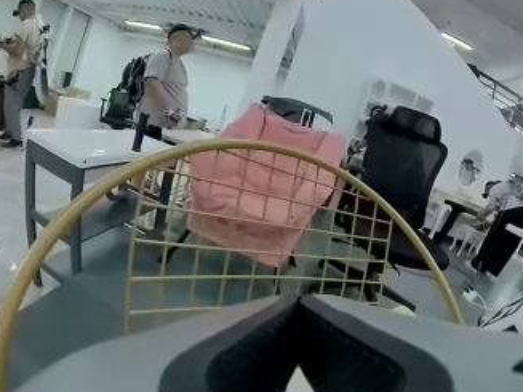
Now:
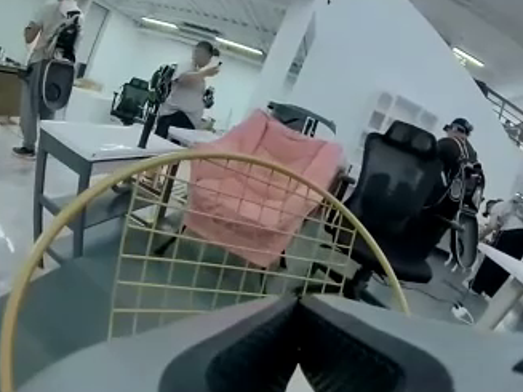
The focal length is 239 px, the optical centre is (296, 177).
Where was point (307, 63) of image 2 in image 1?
[297, 56]
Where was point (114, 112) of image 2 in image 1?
[103, 119]
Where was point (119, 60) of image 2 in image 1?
[104, 65]
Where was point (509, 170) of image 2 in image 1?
[506, 151]
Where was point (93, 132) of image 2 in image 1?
[83, 137]
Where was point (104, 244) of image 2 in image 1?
[103, 257]
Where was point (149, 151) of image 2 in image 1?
[144, 153]
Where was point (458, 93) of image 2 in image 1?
[451, 77]
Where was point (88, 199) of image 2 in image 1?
[82, 207]
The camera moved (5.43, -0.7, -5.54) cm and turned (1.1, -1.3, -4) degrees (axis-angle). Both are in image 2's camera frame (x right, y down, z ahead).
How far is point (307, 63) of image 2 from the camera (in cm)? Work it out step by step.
In image 1: (297, 56)
Lens distortion: too large to triangulate
Depth: about 343.7 cm
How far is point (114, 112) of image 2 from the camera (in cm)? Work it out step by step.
In image 1: (103, 119)
Lens distortion: too large to triangulate
Depth: about 345.2 cm
